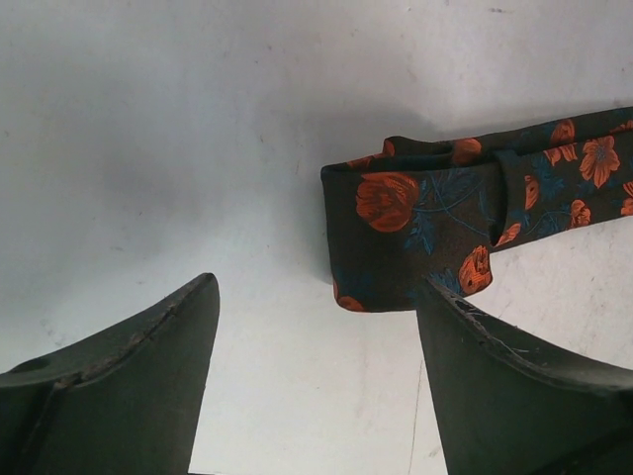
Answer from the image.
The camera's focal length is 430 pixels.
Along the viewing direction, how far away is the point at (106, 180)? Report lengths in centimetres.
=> About 15.2 centimetres
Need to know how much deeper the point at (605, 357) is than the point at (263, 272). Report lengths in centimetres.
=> About 12.9 centimetres
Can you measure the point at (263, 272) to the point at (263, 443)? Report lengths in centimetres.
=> About 8.2 centimetres
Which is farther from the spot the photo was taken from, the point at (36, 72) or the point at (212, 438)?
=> The point at (212, 438)
